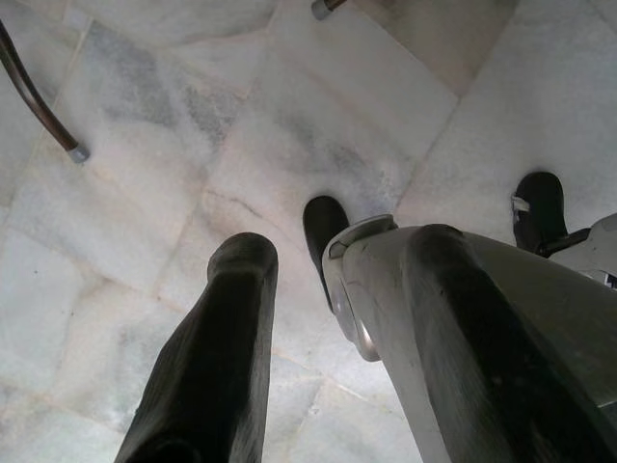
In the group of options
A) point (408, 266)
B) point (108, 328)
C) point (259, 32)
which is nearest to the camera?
point (408, 266)

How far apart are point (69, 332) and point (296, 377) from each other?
0.367 meters

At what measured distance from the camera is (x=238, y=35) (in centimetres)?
56.1

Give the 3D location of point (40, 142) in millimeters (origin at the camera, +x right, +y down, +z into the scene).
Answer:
(-408, -132, 585)

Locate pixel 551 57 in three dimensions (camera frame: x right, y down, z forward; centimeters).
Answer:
(34.8, -25.0, 56.5)

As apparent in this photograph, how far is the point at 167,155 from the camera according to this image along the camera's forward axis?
1.914ft

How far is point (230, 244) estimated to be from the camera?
0.092 metres

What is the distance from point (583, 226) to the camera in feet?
1.951

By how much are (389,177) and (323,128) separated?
12.1 centimetres

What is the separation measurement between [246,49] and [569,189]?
1.712 ft

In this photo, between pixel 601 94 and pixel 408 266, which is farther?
pixel 601 94

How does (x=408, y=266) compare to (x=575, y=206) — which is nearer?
(x=408, y=266)

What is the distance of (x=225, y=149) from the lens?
1.904 feet

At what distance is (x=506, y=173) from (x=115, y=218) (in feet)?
1.951

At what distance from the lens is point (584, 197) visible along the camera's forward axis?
587 millimetres

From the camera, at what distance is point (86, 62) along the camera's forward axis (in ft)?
1.866

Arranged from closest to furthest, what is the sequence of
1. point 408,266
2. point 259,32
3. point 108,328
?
point 408,266 < point 259,32 < point 108,328

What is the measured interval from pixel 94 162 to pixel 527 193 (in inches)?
25.38

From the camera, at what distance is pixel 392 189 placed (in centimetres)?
58.6

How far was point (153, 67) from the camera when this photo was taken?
0.568 m

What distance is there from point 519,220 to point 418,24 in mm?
320

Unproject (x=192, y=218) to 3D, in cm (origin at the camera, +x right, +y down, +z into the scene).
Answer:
(-18.1, -1.8, 59.3)

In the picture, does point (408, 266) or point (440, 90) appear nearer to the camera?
point (408, 266)
